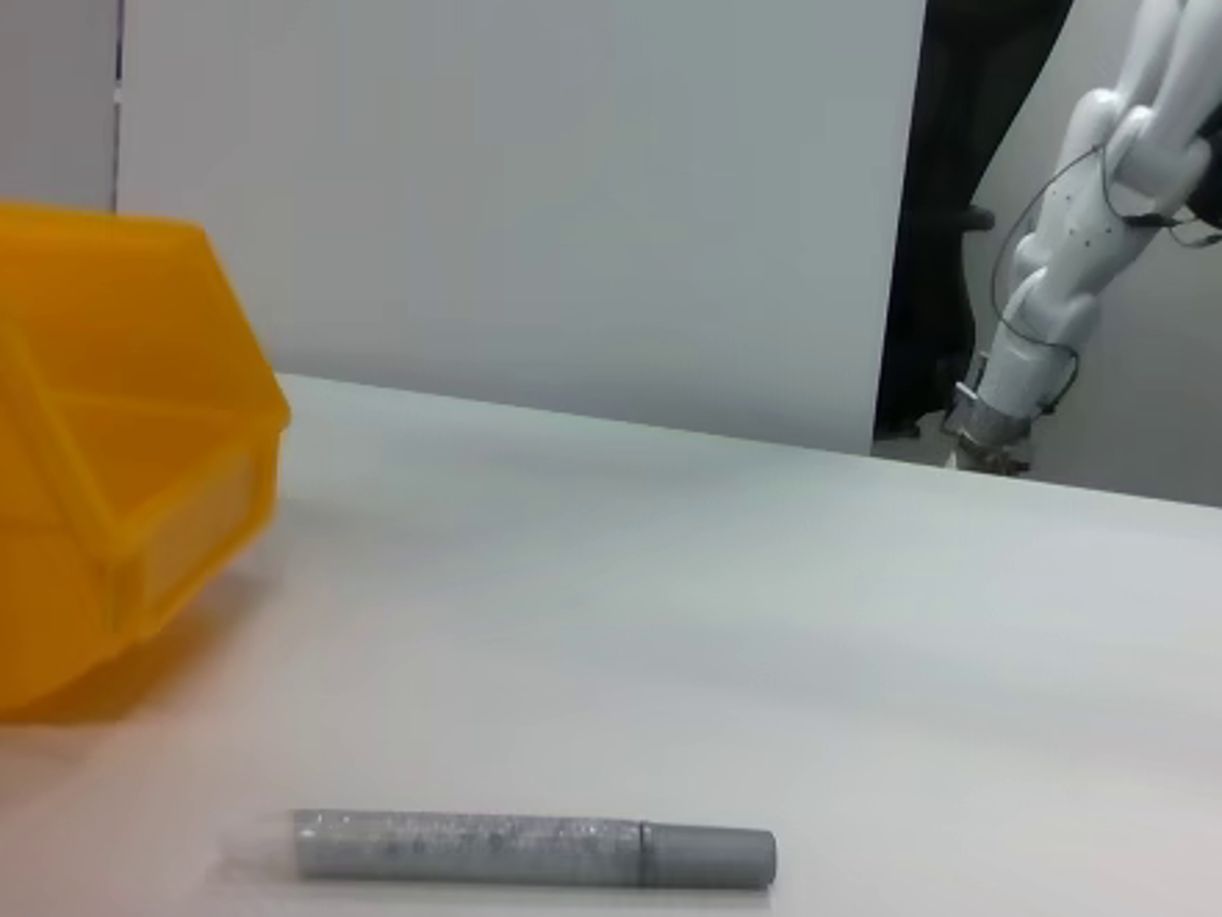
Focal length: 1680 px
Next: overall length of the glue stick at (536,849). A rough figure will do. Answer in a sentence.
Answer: That's around 0.13 m.
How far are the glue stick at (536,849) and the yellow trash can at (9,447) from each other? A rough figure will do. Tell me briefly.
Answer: Somewhere around 0.17 m.
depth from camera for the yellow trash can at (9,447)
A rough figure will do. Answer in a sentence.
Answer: Its depth is about 0.43 m.
